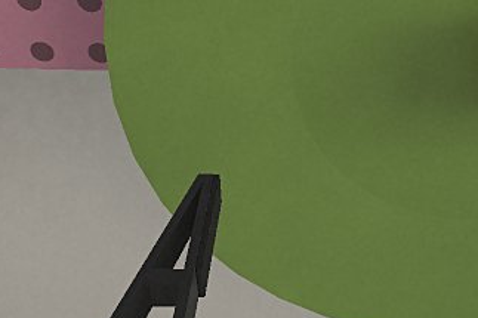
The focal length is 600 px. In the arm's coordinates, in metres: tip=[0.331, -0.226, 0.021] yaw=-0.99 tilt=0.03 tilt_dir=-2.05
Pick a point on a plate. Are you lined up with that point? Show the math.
Plate: pixel (384, 45)
Where the gripper would land: (343, 51)
Error right in the image ~ 0.013 m
Error up in the image ~ 0.002 m
Image right, in the arm's axes = (cos(yaw), sin(yaw)) = (cos(-0.99), sin(-0.99)) = (0.549, -0.836)
Image up, in the arm's axes = (-sin(yaw), cos(yaw)) = (0.836, 0.549)
Move = error right * image right + error up * image up = 0.013 * (0.549, -0.836) + 0.002 * (0.836, 0.549) = (0.009, -0.010) m
Target = tip + move = (0.331, -0.226) + (0.009, -0.010) = (0.340, -0.236) m
Length of the move = sqrt(0.009**2 + (-0.010)**2) = 0.013 m
Lined up (within 0.02 m)? 0.013 < 0.02, so yes
